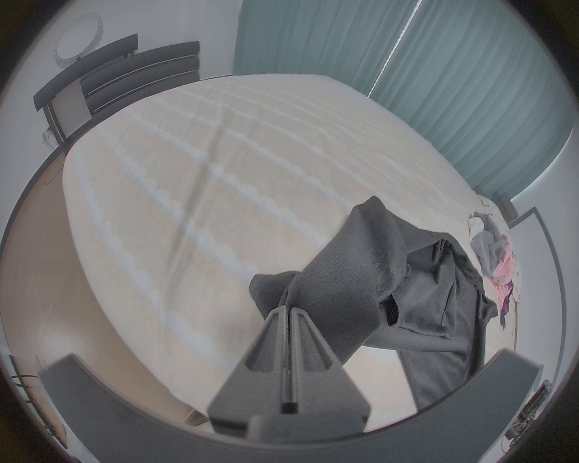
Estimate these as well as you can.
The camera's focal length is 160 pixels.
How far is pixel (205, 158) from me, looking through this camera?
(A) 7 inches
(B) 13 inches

A

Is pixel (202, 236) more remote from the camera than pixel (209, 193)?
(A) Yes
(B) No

B

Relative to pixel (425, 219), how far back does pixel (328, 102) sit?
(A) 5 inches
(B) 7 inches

B

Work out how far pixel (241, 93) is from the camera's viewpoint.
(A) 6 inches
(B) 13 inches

B

